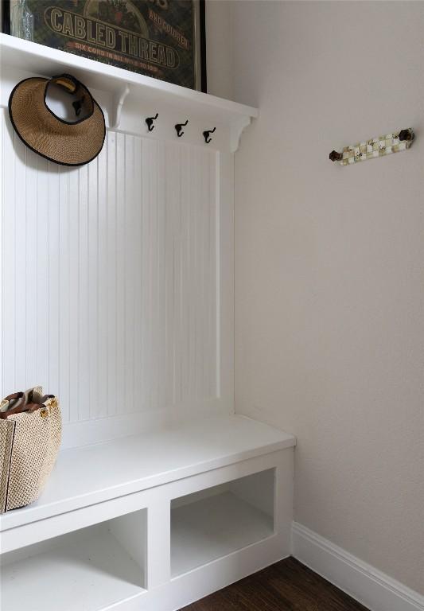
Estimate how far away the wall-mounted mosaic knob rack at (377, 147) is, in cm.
152.9
